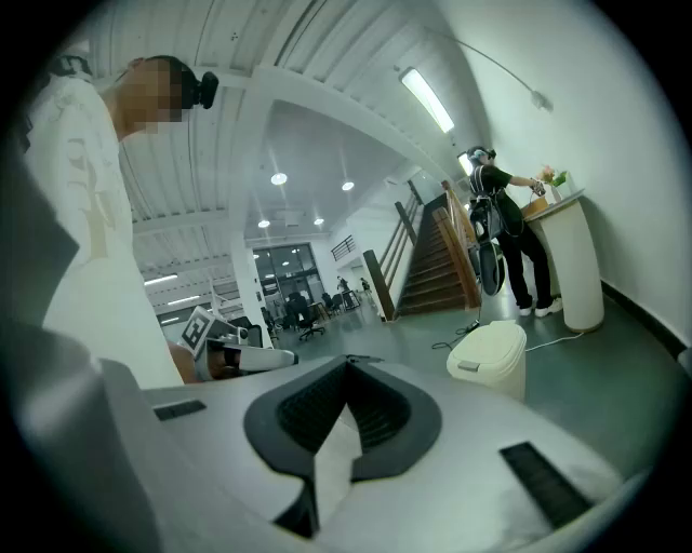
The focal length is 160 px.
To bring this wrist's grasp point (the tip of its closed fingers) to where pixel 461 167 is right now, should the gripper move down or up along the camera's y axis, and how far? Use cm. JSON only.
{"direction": "up", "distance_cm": 275.1}

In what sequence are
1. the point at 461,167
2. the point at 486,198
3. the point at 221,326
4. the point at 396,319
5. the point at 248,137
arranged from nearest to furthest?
the point at 221,326 → the point at 486,198 → the point at 248,137 → the point at 396,319 → the point at 461,167

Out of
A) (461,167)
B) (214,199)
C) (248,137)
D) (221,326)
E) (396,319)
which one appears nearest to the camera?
(221,326)

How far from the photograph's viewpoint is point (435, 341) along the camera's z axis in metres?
1.43

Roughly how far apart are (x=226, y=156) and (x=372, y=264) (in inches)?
107.41

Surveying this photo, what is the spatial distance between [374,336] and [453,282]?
4.964 ft

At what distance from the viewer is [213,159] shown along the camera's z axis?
4.496 ft

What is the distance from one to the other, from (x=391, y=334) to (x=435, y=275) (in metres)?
1.39

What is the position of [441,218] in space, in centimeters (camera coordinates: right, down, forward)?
(120.5, -68.9, 183.4)

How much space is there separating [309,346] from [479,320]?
9.746ft

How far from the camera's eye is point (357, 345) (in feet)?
7.61

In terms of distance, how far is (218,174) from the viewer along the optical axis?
5.255ft

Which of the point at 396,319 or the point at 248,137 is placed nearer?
the point at 248,137

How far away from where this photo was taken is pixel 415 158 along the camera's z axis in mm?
2367

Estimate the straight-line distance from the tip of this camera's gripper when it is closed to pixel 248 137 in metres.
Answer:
2.07

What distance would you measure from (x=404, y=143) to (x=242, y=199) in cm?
250.5

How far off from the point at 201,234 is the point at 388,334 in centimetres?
379.0

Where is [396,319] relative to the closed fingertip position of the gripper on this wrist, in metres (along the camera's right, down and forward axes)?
(0.910, 0.778, 2.708)

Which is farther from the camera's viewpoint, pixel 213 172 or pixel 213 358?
pixel 213 172

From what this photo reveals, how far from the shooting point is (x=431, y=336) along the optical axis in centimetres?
158.0

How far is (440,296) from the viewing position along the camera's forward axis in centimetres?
235.2

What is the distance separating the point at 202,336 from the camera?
182 millimetres

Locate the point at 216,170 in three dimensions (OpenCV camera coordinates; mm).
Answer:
(-1629, -1301, 1527)

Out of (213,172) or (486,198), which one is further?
(213,172)

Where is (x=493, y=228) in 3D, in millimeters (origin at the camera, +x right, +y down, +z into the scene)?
(1167, -356, 1009)

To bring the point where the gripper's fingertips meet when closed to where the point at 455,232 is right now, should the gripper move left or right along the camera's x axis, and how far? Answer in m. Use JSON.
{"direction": "right", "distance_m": 1.352}

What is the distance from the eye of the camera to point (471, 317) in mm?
1516
